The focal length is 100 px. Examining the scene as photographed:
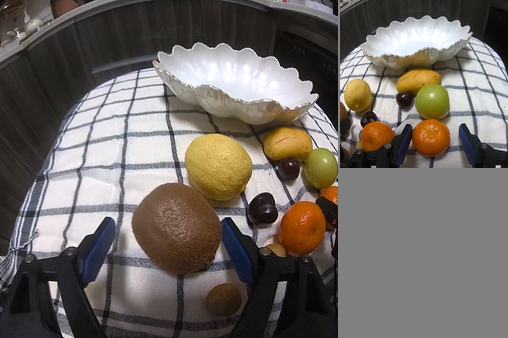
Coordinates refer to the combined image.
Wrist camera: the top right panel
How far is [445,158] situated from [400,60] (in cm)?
16.0

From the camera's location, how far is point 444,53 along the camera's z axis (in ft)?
0.554

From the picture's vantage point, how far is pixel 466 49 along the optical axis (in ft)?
0.900

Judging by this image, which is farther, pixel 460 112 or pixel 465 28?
pixel 465 28

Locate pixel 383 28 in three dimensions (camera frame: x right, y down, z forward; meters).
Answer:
(-0.142, -0.196, 0.300)

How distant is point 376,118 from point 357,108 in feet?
0.132

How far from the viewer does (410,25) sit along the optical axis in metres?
0.338

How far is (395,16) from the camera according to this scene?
2.257 feet

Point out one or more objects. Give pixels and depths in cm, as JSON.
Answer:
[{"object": "mango", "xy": [419, 81], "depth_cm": 15.6}, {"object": "orange mandarin", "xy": [431, 137], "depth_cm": 9.4}, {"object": "lemon", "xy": [357, 94], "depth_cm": 13.6}, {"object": "white scalloped bowl", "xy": [417, 41], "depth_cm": 31.3}, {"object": "green apple", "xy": [432, 101], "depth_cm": 11.9}]

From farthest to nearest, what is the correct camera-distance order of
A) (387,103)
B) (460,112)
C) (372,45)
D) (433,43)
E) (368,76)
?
1. (433,43)
2. (372,45)
3. (368,76)
4. (387,103)
5. (460,112)

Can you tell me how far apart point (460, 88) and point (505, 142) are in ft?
0.409

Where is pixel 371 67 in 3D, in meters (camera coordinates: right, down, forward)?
(-0.144, -0.049, 0.252)

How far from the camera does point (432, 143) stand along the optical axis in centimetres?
9.0

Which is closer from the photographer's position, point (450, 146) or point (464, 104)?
point (450, 146)

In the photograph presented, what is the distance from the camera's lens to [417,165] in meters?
0.098

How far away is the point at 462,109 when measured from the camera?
150 mm

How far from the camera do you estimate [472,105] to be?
0.152 meters

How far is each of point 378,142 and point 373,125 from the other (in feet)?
0.073
